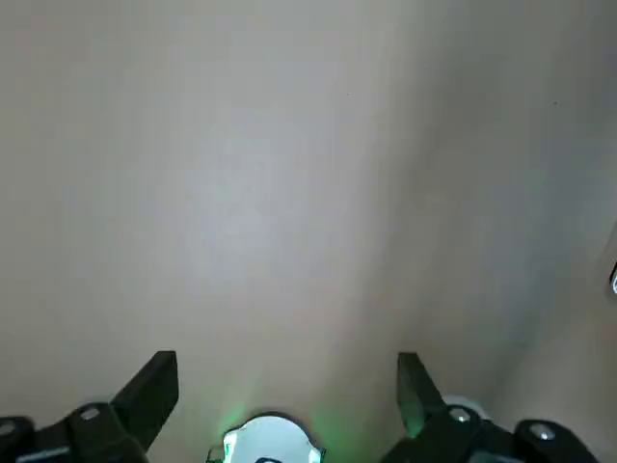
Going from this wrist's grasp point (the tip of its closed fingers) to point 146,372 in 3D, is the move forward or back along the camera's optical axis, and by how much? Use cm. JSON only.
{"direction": "back", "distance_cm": 2.8}

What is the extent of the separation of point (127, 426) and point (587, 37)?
680 millimetres

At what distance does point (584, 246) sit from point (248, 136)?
559 mm

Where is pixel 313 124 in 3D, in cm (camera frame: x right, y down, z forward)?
(0.5, -16.7, 55.8)

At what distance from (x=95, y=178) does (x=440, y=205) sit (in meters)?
0.547

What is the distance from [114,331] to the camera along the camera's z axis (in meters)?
0.669

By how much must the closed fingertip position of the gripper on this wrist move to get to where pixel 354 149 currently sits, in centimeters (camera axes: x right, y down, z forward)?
(7.5, -18.3, 41.0)

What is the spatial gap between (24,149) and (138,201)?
0.630 ft

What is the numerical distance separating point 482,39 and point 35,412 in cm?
101.6

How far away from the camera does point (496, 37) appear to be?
516 millimetres

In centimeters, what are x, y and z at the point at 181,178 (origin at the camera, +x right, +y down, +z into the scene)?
(-20.2, -9.1, 58.8)

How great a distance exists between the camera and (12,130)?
57.7 centimetres

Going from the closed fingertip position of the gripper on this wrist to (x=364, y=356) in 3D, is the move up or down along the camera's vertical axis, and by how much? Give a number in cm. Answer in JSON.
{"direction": "down", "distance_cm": 16.1}

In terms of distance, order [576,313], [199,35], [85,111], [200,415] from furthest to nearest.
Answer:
[200,415] > [576,313] > [85,111] > [199,35]

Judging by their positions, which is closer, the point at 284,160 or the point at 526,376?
the point at 284,160

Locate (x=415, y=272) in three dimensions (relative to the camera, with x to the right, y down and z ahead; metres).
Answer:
(0.174, 0.059, 0.616)

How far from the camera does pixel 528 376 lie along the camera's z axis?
66.1 cm

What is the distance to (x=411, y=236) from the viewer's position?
1.966 feet

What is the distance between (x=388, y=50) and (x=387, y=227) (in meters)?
0.258

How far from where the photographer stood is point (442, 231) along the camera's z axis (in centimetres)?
59.5

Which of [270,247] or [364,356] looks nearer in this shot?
[270,247]

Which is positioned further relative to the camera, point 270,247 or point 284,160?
point 270,247

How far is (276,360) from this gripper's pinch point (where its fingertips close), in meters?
0.546

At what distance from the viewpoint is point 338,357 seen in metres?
0.665

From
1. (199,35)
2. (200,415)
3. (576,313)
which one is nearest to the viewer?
(199,35)

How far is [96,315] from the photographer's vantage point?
26.03 inches

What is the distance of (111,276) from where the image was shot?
2.096 ft
